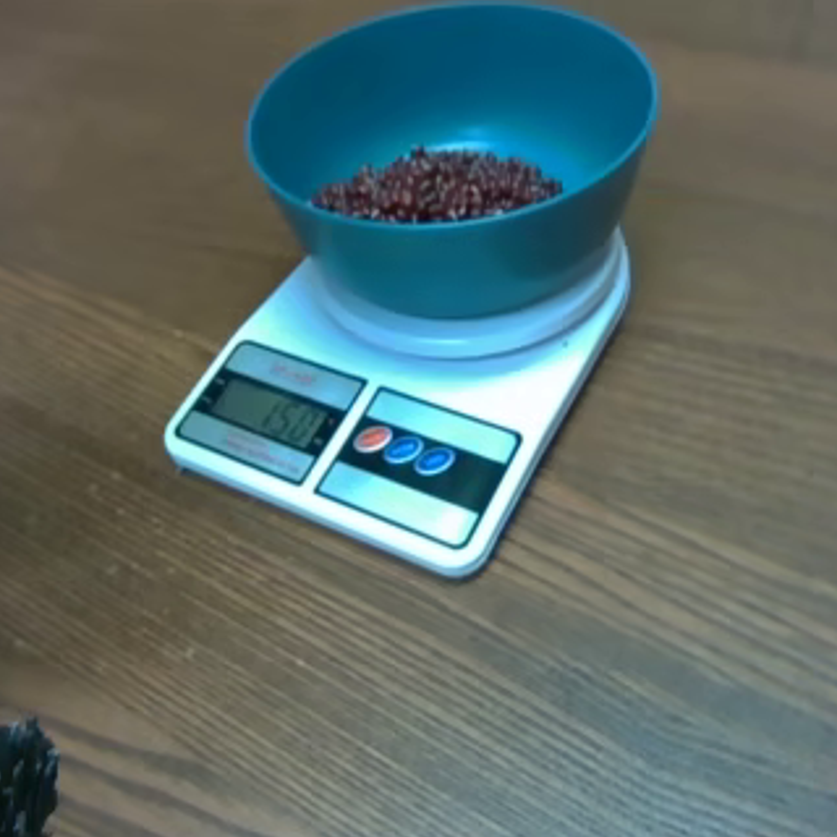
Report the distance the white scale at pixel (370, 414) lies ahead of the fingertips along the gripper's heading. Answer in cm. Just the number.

25.7

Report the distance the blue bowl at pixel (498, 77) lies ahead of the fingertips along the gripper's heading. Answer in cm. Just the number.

37.6

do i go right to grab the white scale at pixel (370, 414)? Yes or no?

no

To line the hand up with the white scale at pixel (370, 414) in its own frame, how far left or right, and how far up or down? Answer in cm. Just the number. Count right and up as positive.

-4.4, -5.8

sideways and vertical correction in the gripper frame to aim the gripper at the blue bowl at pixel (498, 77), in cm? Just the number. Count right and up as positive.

1.0, 7.1

